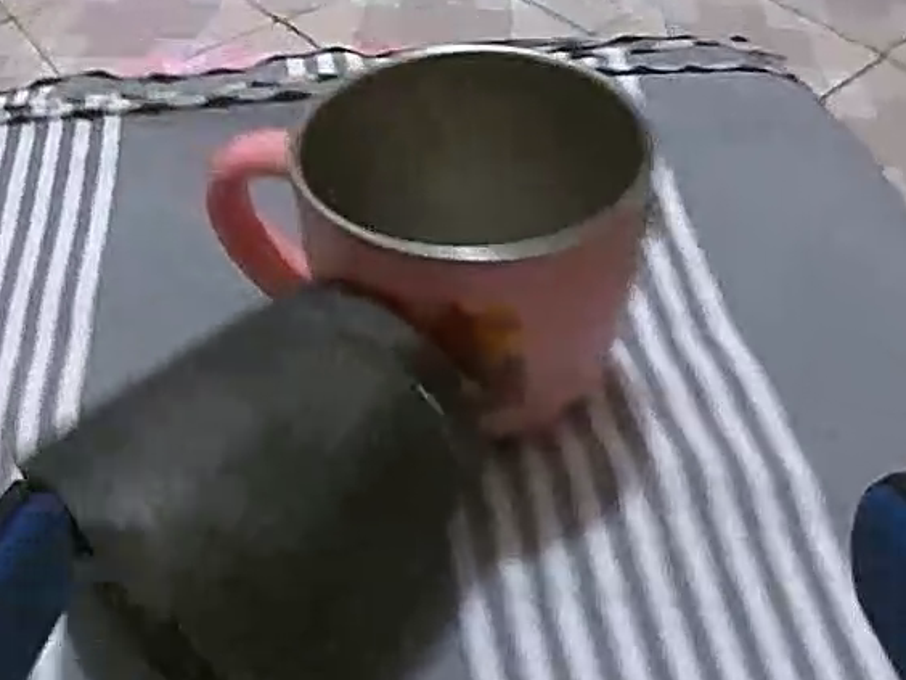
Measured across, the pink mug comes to 8.2 centimeters.
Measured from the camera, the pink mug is 24.1 centimeters away.
